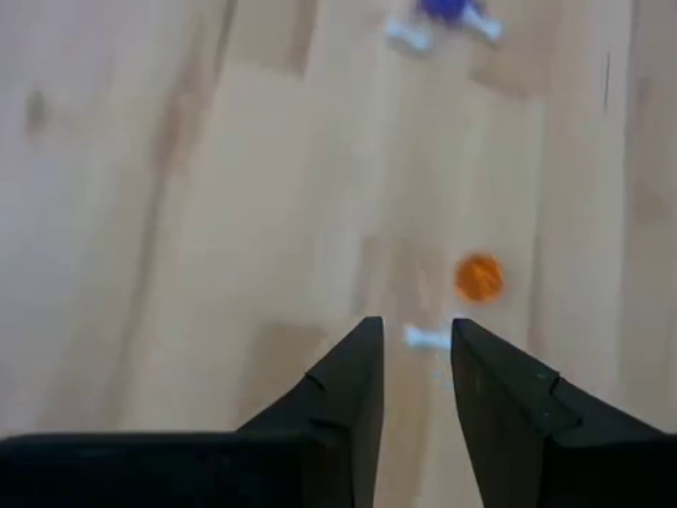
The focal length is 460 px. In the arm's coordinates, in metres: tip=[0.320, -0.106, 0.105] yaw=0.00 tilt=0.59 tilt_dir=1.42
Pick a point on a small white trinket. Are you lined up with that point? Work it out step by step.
Small white trinket: pixel (423, 336)
Going straight down, the gripper lands at: (377, 353)
Gap right in the picture ≈ 0.022 m
Gap up in the picture ≈ 0.008 m
Picture right, in the arm's axes = (cos(yaw), sin(yaw)) = (cos(0.00), sin(0.00)) = (1.000, 0.000)
Picture up, in the arm's axes = (-sin(yaw), cos(yaw)) = (0.000, 1.000)
Move = gap right * picture right + gap up * picture up = 0.022 * (1.000, 0.000) + 0.008 * (0.000, 1.000) = (0.022, 0.008) m
Target = tip + move = (0.320, -0.106) + (0.022, 0.008) = (0.342, -0.098) m
Distance to move = sqrt(0.022^2 + 0.008^2) = 0.023 m
Lined up (within 0.02 m)? 0.023 >= 0.02, so no
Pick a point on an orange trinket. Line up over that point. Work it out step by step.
Orange trinket: pixel (480, 277)
Going straight down, the gripper lands at: (377, 353)
Gap right in the picture ≈ 0.049 m
Gap up in the picture ≈ 0.036 m
Picture right, in the arm's axes = (cos(yaw), sin(yaw)) = (cos(0.00), sin(0.00)) = (1.000, 0.000)
Picture up, in the arm's axes = (-sin(yaw), cos(yaw)) = (0.000, 1.000)
Move = gap right * picture right + gap up * picture up = 0.049 * (1.000, 0.000) + 0.036 * (0.000, 1.000) = (0.049, 0.036) m
Target = tip + move = (0.320, -0.106) + (0.049, 0.036) = (0.369, -0.070) m
Distance to move = sqrt(0.049^2 + 0.036^2) = 0.061 m
Lined up already (within 0.02 m)? 0.061 >= 0.02, so no
